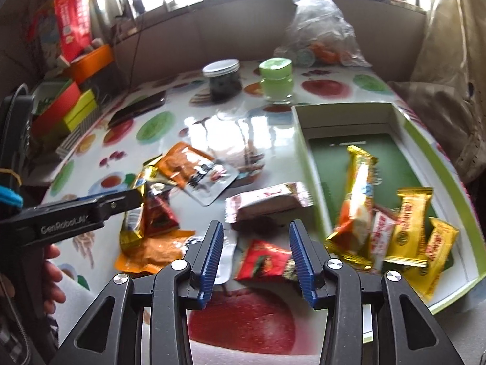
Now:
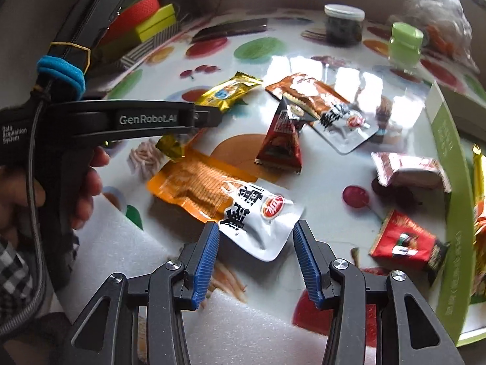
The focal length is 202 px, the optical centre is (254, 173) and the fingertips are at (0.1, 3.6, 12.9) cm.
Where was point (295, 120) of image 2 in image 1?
[158, 194]
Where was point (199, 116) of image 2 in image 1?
[116, 204]
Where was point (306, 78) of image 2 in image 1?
[183, 148]
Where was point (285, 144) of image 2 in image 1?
[162, 214]
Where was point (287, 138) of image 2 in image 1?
[159, 209]
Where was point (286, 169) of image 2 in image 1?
[167, 230]
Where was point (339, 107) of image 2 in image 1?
[204, 166]
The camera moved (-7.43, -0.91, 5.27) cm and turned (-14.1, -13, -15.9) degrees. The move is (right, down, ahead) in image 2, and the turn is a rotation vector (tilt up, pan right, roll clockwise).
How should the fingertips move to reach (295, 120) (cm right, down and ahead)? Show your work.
Same point in image 1: (158, 194)
Lens distortion: too large to triangulate
Depth by eye ≈ 14.6 cm
Right of the camera ≈ 3.1 cm
Down from the camera ≈ -4.0 cm
From the fingertips = (right, down, depth) - fingertips = (3.1, -4.0, 14.6) - (0.1, 3.6, 12.9) = (3.0, -7.6, 1.7) cm
If I closed now, would that point be between the fingertips? no
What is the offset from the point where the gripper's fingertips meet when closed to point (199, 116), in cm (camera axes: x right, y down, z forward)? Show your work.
Same point in image 1: (116, 204)
Lens distortion: too large to triangulate
Depth by eye ≈ 15.4 cm
Right of the camera ≈ -4.4 cm
Down from the camera ≈ -4.6 cm
From the fingertips = (right, down, depth) - fingertips = (-4.4, -4.6, 15.4) - (0.1, 3.6, 12.9) = (-4.5, -8.2, 2.5) cm
If I closed now, would that point be between the fingertips? no
